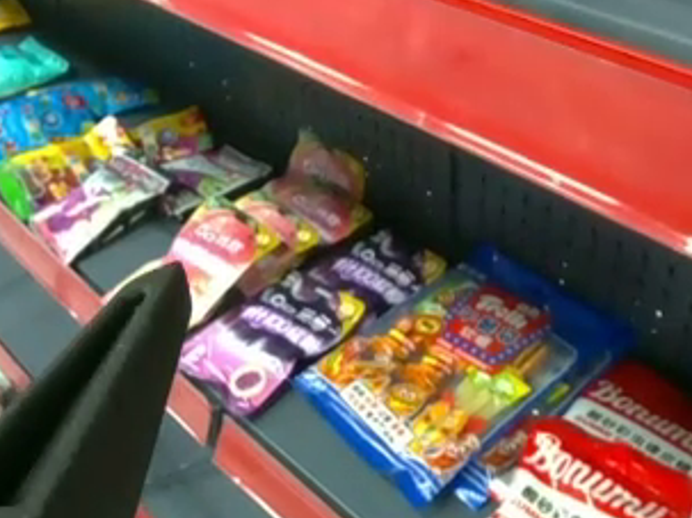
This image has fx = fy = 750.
At what distance from the camera does point (44, 83) appear? -> 114.7 cm
If I'm looking through this camera, how far away is point (467, 370)? -> 60.6 cm
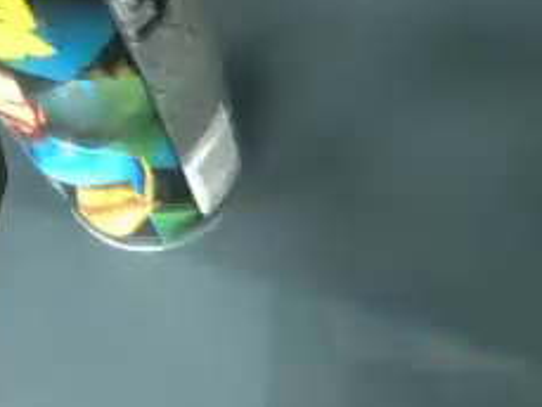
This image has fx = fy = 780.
At what distance from the camera does point (377, 403) appear? -> 24.9 cm
If I'm looking through this camera, how far away is point (507, 1)? -> 31.7 cm
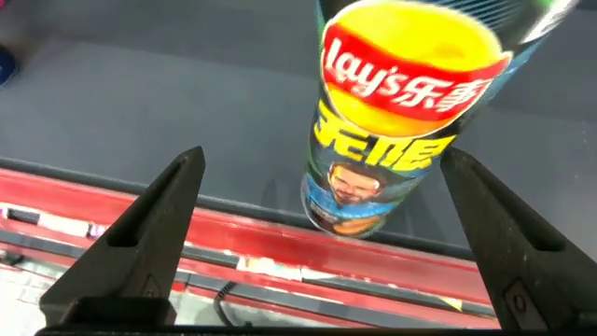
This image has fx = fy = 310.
At what distance from the camera does point (481, 261) appear? -> 9.9 cm
If I'm looking through this camera, how far away is point (426, 73)? -> 7.9 cm
